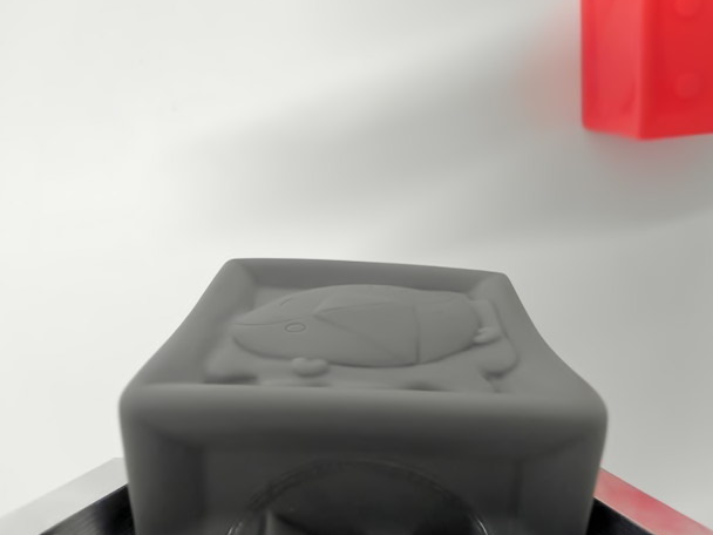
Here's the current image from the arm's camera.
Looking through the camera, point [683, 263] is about 247mm away.
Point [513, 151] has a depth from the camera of 235mm.
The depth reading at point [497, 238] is 245mm.
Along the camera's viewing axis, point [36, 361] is 266mm out.
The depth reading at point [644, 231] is 243mm.
